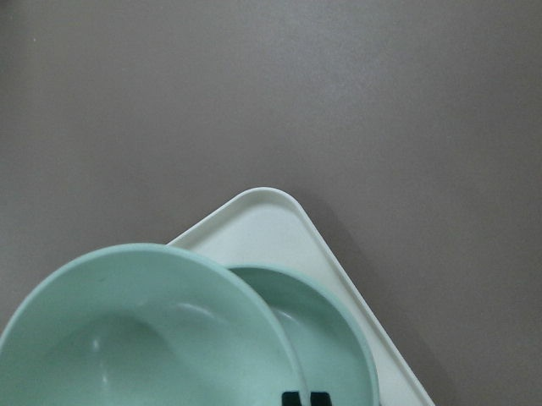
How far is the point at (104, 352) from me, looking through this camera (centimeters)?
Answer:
It's roughly 20.3 centimeters from the lens.
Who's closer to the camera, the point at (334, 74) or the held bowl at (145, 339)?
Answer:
I'd say the held bowl at (145, 339).
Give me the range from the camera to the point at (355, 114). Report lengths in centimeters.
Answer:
Its depth is about 28.4 centimeters.
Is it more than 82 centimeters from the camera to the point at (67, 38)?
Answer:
No
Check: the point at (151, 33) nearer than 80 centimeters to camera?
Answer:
Yes
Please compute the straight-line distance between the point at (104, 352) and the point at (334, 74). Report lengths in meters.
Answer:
Estimated: 0.236 meters.
